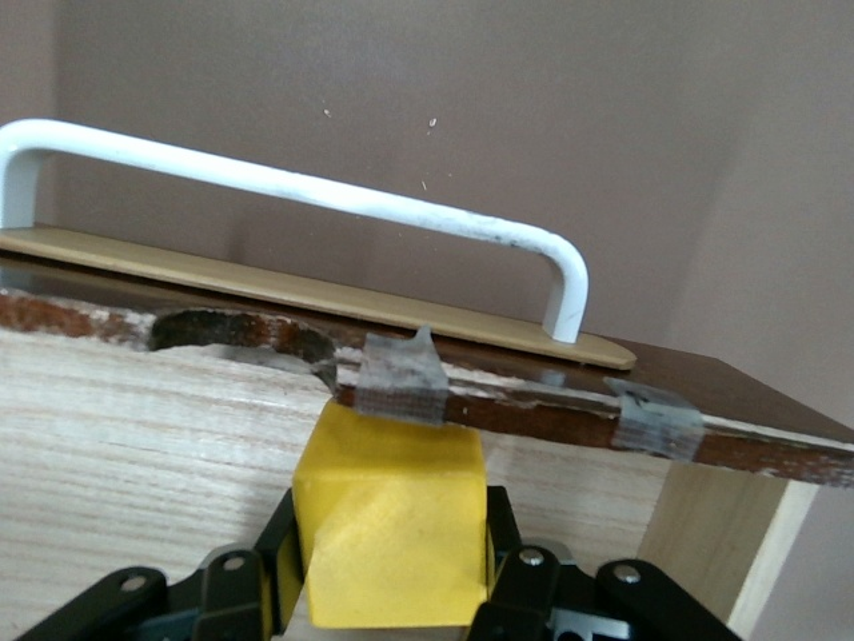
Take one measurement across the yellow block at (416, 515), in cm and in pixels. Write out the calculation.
True span ≈ 5.0 cm
Opposite edges: (295, 515), (486, 515)
Span in pixels = 486 - 295 = 191 px
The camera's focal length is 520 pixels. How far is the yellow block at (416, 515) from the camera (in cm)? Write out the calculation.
Depth = focal length * true span / span in pixels = 520 * 5.0 / 191 = 13.6 cm
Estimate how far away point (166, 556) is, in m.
0.199
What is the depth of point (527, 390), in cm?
11.8
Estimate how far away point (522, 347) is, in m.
0.140
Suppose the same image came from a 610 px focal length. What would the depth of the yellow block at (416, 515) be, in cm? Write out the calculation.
Depth = focal length * true span / span in pixels = 610 * 5.0 / 191 = 16.0 cm
